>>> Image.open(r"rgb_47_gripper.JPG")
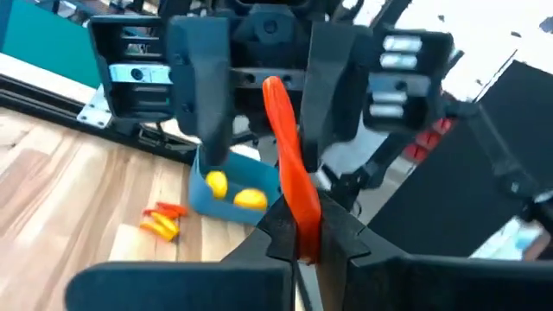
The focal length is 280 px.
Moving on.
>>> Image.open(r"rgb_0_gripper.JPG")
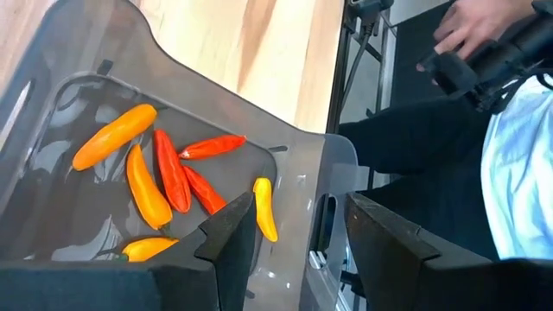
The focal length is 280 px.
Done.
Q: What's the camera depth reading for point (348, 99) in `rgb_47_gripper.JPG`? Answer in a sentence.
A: Point (348, 99) in `rgb_47_gripper.JPG` appears at a camera distance of 14.1 cm.
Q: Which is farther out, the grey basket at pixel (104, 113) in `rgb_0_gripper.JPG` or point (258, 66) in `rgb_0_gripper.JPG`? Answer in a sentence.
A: Given the grey basket at pixel (104, 113) in `rgb_0_gripper.JPG` and point (258, 66) in `rgb_0_gripper.JPG`, the farther one from the lens is point (258, 66) in `rgb_0_gripper.JPG`.
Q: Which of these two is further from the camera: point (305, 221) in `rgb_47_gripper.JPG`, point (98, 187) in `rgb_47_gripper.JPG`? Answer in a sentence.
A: Of the two, point (305, 221) in `rgb_47_gripper.JPG` and point (98, 187) in `rgb_47_gripper.JPG`, the farther is point (98, 187) in `rgb_47_gripper.JPG`.
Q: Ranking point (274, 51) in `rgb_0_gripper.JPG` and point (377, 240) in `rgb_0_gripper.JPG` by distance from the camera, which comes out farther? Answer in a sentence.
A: When point (274, 51) in `rgb_0_gripper.JPG` and point (377, 240) in `rgb_0_gripper.JPG` are compared by camera distance, the farther is point (274, 51) in `rgb_0_gripper.JPG`.
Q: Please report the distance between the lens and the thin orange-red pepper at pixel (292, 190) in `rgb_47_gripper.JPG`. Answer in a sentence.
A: The estimated depth of the thin orange-red pepper at pixel (292, 190) in `rgb_47_gripper.JPG` from the camera is 8.3 cm.
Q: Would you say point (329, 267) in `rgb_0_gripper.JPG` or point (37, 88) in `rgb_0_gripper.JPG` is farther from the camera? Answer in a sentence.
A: Out of point (329, 267) in `rgb_0_gripper.JPG` and point (37, 88) in `rgb_0_gripper.JPG`, the one further from the camera is point (329, 267) in `rgb_0_gripper.JPG`.
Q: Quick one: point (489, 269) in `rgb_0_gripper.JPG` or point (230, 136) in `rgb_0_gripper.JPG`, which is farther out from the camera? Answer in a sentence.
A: Of point (230, 136) in `rgb_0_gripper.JPG` and point (489, 269) in `rgb_0_gripper.JPG`, the one farther from the camera is point (230, 136) in `rgb_0_gripper.JPG`.
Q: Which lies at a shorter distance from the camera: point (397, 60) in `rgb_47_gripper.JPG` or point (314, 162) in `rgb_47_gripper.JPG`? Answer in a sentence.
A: Comparing point (397, 60) in `rgb_47_gripper.JPG` with point (314, 162) in `rgb_47_gripper.JPG`, the nearer to the camera is point (314, 162) in `rgb_47_gripper.JPG`.
